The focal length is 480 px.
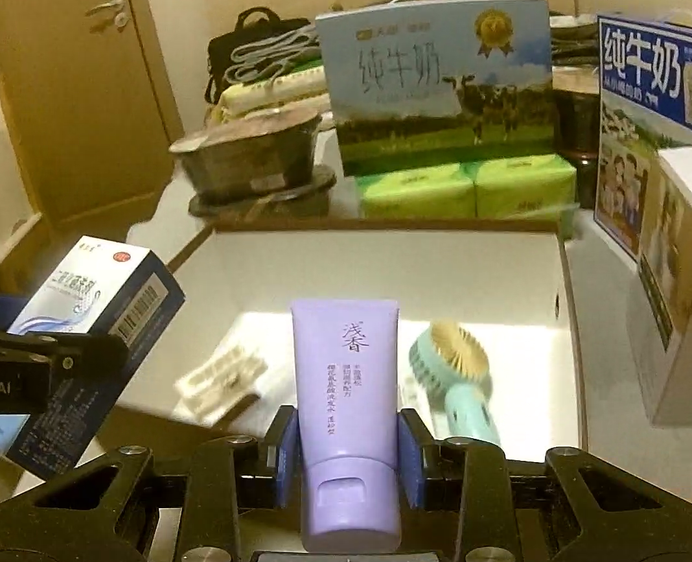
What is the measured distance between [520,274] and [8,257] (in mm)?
1362

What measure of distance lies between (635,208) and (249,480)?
546mm

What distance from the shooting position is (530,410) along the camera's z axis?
1.201ft

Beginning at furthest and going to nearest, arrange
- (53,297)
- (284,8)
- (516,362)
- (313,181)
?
(284,8) > (313,181) > (516,362) > (53,297)

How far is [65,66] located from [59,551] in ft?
6.595

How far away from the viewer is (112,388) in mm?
194

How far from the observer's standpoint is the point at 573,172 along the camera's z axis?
52.7 cm

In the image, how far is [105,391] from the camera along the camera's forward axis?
191 mm

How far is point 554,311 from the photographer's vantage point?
0.390 m

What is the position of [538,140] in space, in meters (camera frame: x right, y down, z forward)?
(0.241, -0.179, 0.560)

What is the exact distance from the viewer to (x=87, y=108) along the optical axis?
1.631 metres

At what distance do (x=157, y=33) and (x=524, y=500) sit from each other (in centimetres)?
187.9

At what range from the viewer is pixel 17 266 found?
1225 mm

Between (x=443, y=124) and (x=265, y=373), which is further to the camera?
(x=443, y=124)

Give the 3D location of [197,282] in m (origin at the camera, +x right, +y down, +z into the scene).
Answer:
(-0.148, 0.001, 0.471)

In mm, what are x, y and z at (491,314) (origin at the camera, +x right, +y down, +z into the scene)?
(140, 32, 452)

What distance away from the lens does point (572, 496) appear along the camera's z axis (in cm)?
6.8

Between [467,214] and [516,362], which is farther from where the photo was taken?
[467,214]

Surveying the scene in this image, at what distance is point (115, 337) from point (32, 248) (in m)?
1.457

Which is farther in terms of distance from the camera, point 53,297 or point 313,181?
point 313,181

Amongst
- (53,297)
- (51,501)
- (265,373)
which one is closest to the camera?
(51,501)

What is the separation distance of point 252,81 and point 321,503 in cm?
116.3

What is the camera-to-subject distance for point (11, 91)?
1.525 metres
